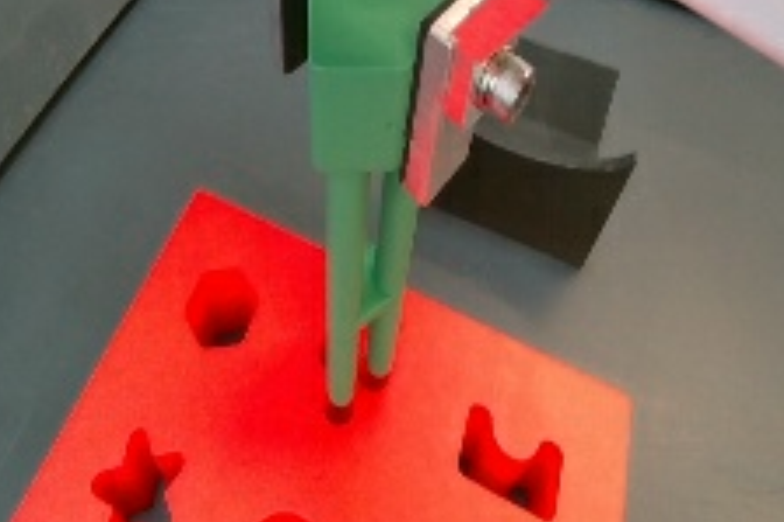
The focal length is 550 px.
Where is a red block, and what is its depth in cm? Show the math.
Location: (470, 502)
Edges: (64, 423), (628, 423)
Size in pixels = 628 - 64 = 564 px
Physical size ~ 24.5 cm
Depth = focal length * physical size / size in pixels = 550 * 24.5 / 564 = 23.9 cm
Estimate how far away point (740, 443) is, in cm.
28.3
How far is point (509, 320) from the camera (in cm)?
31.5
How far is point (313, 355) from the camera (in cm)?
25.1
